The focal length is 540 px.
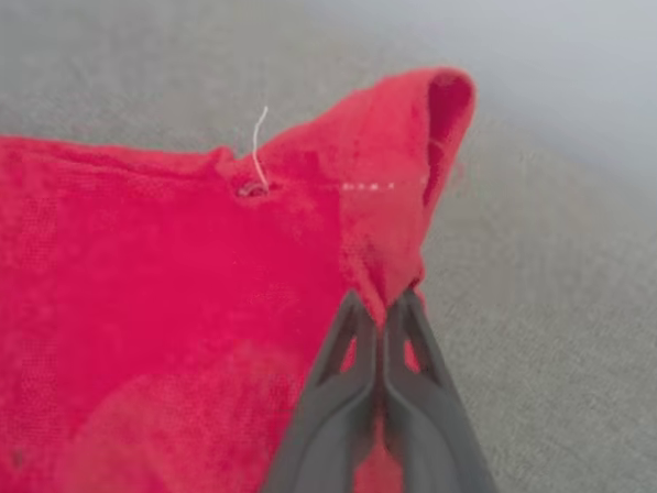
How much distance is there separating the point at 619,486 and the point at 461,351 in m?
0.080

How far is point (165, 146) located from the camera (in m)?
0.255

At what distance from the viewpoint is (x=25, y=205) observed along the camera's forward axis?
0.776 ft

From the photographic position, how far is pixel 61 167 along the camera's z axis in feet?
0.784

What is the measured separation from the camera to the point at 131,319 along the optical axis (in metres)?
0.232

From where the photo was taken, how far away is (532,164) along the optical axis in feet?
0.838

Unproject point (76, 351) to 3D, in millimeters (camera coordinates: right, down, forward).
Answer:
(-100, 42, 229)

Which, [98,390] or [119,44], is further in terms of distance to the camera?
[119,44]

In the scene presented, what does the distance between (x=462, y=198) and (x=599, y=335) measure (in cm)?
8.3

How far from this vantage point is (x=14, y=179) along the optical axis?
236mm

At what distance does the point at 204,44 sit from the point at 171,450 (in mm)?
188

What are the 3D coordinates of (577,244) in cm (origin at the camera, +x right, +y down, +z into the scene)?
(11.4, 0.0, 24.3)

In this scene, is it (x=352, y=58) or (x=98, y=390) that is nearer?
(x=98, y=390)

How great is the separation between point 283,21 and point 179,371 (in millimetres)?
180

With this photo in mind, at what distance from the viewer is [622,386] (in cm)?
22.4

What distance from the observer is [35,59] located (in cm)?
27.0

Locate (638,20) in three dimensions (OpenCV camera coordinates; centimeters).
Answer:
(18.6, -13.5, 30.3)

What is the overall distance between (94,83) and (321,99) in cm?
11.0

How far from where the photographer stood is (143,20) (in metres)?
0.279

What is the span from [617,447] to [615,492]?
17 mm

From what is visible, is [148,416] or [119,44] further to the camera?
[119,44]
